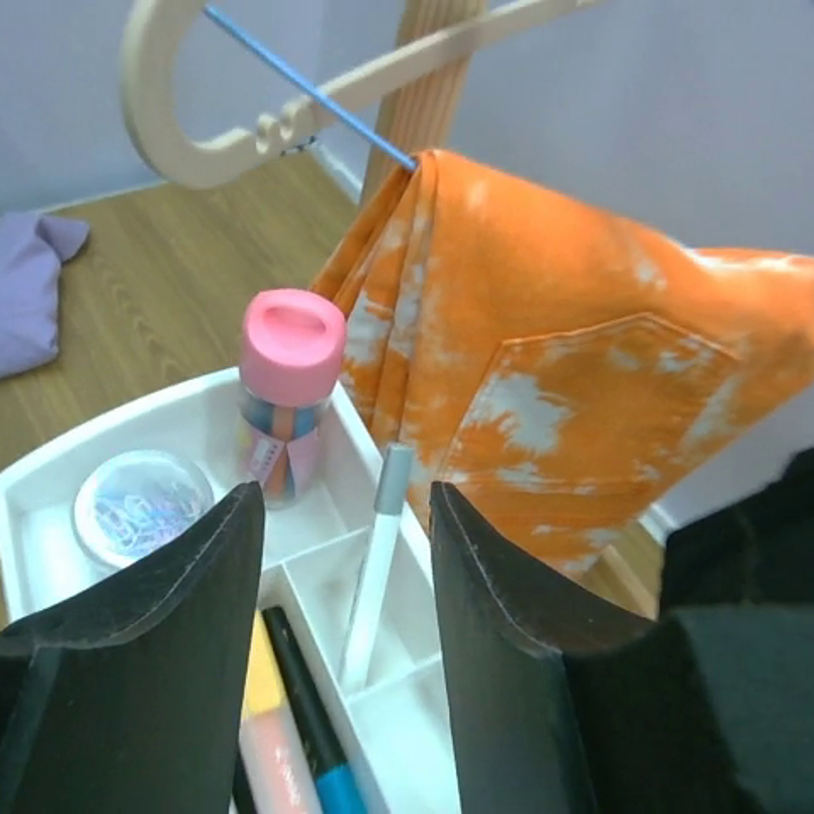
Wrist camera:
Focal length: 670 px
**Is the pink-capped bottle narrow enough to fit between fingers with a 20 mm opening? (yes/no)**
no

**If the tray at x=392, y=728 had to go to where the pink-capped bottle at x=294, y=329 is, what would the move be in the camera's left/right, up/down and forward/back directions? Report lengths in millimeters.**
left 39; up 166; back 17

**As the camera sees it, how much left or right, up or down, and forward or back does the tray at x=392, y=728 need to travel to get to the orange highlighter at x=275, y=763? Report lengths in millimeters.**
left 47; down 4; back 21

